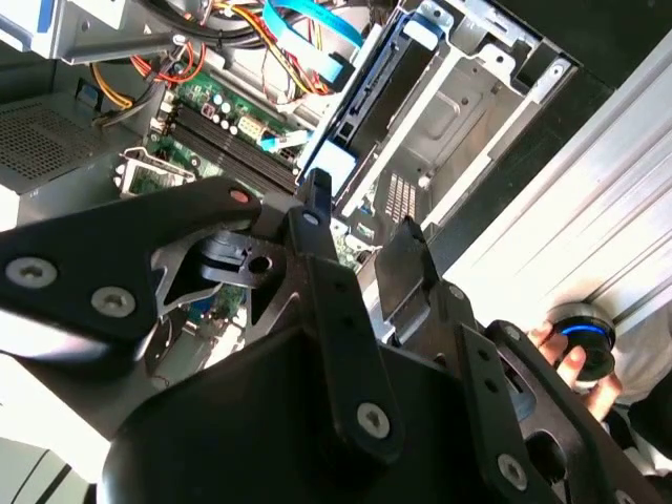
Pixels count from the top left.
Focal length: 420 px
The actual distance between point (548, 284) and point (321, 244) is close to 386 mm.
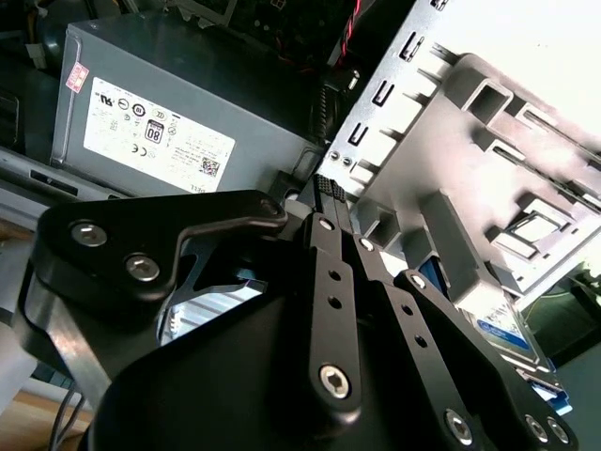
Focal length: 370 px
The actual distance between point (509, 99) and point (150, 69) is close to 264 mm.
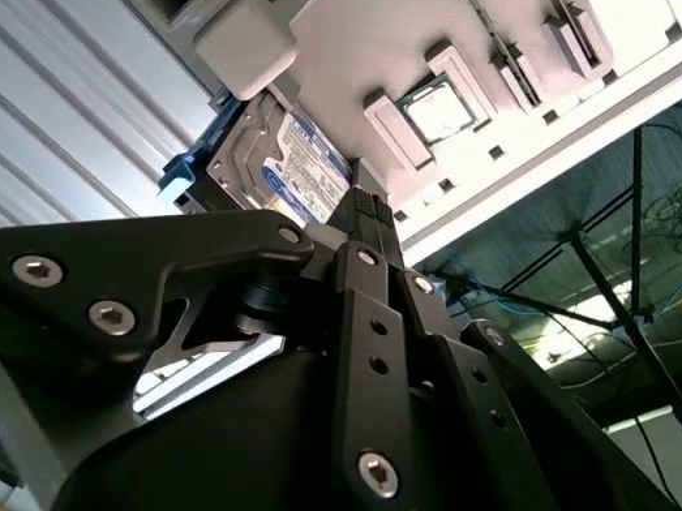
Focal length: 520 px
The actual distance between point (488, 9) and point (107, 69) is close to 240 mm.
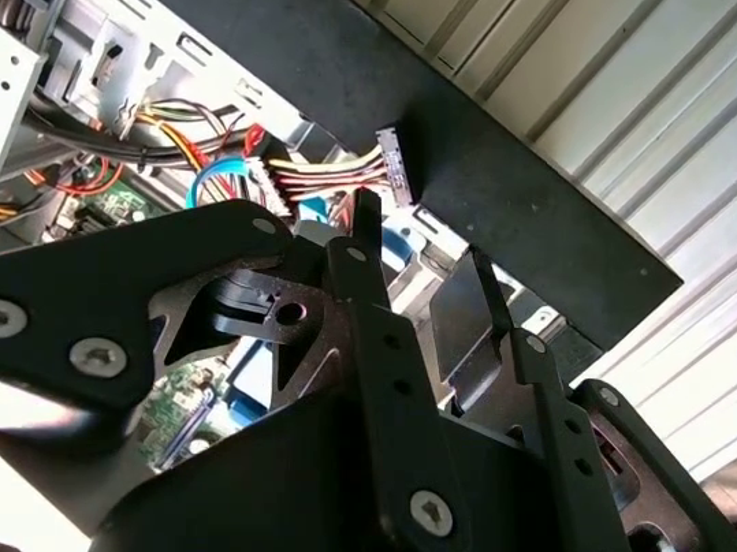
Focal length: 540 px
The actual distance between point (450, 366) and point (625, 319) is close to 86 mm.
